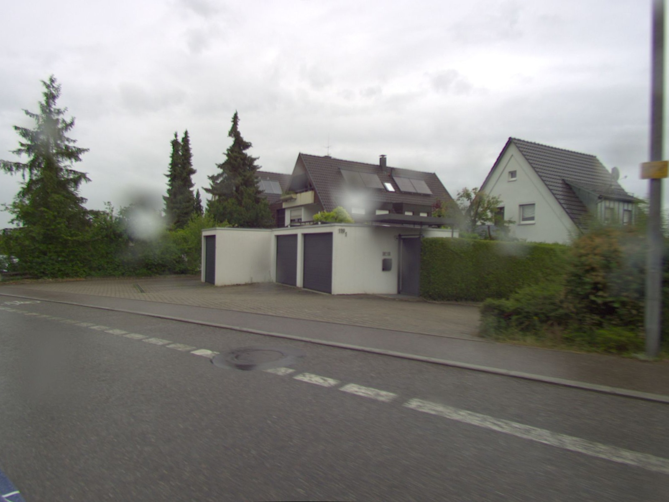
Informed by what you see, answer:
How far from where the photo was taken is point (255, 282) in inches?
750

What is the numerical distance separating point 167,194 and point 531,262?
36.6 meters

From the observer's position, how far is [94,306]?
11.0 metres

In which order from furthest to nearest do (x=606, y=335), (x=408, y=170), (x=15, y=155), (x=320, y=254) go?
1. (x=408, y=170)
2. (x=15, y=155)
3. (x=320, y=254)
4. (x=606, y=335)

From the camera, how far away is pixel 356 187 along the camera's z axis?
37.2 m

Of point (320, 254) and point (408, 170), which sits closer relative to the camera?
point (320, 254)

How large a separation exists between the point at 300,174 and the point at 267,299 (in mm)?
25522

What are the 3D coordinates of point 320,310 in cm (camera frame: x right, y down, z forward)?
(-34, 135, 982)

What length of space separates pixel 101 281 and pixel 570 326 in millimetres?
20829

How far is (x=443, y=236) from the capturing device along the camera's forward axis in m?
14.7

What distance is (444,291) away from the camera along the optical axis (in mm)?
14387

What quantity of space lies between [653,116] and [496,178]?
76.7ft

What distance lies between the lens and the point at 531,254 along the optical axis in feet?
53.6

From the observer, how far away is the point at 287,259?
18.2 metres

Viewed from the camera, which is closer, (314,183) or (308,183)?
(314,183)

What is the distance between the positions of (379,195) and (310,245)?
22.6m

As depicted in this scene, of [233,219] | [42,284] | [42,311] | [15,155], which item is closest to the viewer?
[42,311]

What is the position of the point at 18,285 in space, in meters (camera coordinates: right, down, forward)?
(-14.78, 1.60, 18.63)

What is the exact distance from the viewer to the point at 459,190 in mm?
20938

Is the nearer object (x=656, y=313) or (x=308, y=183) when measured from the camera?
(x=656, y=313)

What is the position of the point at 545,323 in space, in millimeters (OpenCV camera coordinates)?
(3186, 1073, 6542)

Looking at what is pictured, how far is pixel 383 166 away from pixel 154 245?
81.5 ft

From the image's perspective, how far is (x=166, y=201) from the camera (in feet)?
140
